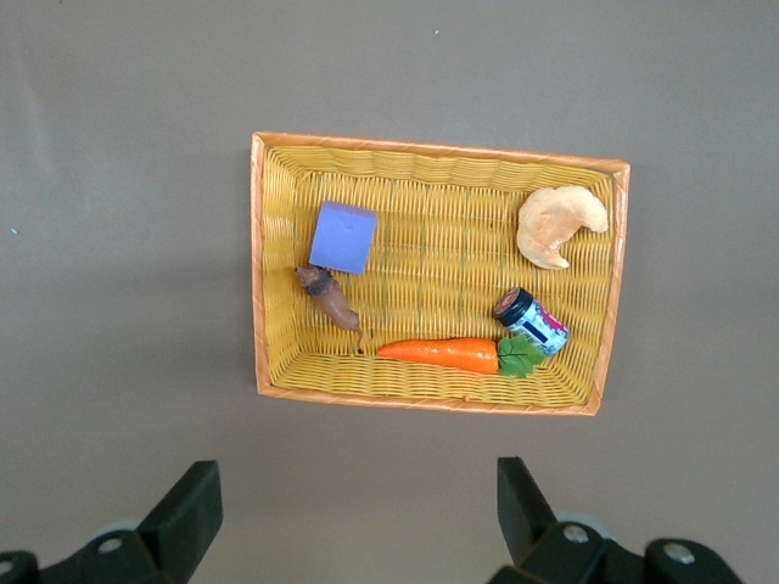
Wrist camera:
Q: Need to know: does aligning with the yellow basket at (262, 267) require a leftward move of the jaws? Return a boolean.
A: true
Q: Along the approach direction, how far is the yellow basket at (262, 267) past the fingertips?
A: 33.9 centimeters
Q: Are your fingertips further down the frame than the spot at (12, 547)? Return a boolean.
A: false
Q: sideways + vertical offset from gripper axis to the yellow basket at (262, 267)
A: 12.2 centimeters to the left, 4.9 centimeters up
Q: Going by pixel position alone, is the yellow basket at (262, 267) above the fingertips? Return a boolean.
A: true
